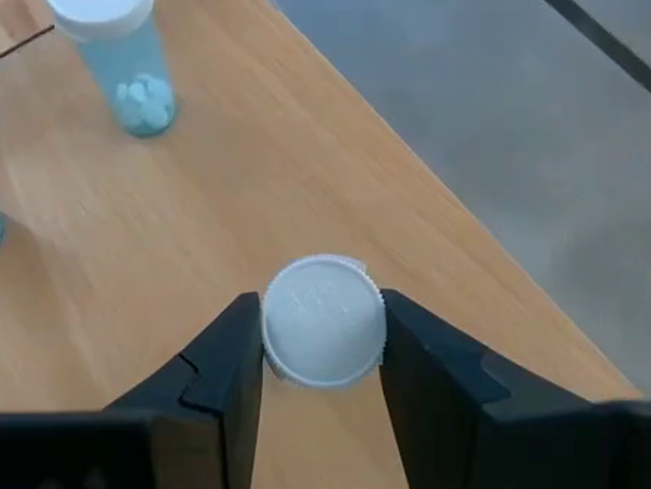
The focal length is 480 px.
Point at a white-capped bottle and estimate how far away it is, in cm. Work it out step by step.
Position in the image: (322, 322)
Edges: (324, 254), (324, 387)
Span in pixels = 387 - 254 = 133 px
Actual span: about 2.4 cm
Distance from the camera = focal length * actual span / span in pixels = 480 * 2.4 / 133 = 8.7 cm
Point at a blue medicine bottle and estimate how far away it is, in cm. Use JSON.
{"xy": [114, 37], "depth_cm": 11.1}
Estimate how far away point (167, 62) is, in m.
0.173
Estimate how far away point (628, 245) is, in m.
0.757
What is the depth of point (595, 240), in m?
0.757
